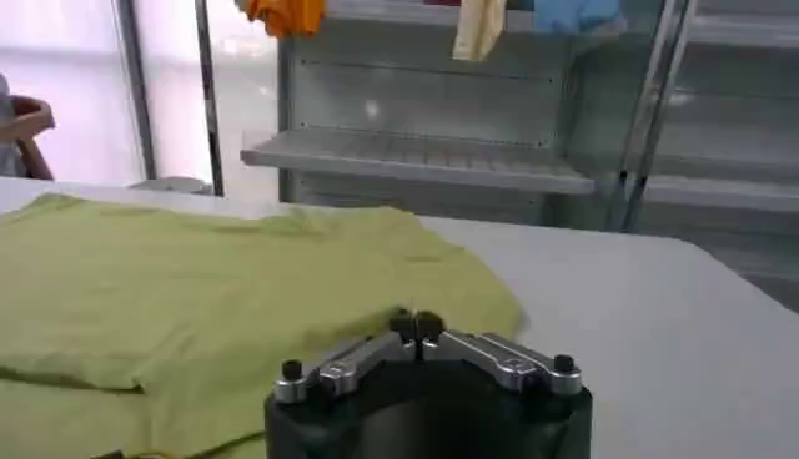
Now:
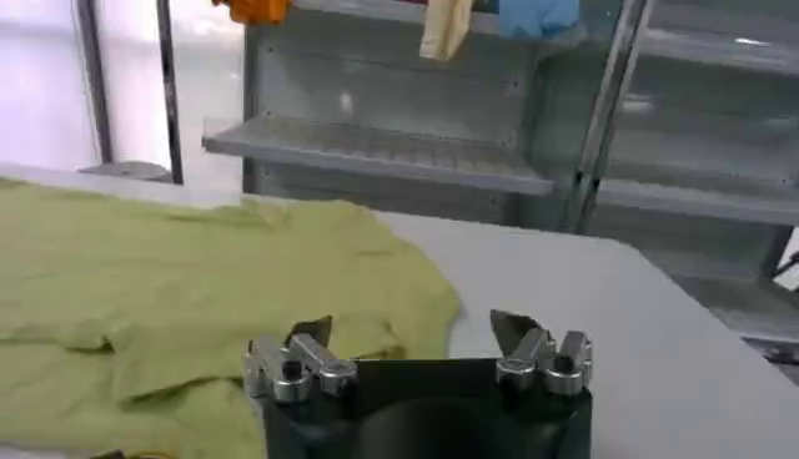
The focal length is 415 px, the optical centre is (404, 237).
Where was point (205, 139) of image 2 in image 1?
[244, 152]
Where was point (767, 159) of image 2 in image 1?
out of view
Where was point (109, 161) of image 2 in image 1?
[153, 177]
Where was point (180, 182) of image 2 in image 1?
[222, 195]
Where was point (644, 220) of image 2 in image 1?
[694, 217]
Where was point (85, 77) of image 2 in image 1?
[130, 99]
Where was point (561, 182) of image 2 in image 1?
[604, 181]
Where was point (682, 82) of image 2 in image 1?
[732, 71]
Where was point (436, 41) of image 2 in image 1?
[469, 43]
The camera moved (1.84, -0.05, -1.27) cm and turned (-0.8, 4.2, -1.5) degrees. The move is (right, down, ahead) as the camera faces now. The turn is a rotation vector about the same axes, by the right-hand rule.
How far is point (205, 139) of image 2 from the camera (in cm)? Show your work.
Same point in image 1: (244, 152)
Lens distortion: small
With the camera's turn undone = (244, 152) rotated by (0.8, -4.2, 1.5) degrees = (210, 138)
Parallax in x = 210 - 205 = 5 px, too small to triangulate
Depth: about 104.3 cm
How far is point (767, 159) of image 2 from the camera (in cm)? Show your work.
Same point in image 1: out of view, so can't triangulate
Depth: about 136.9 cm
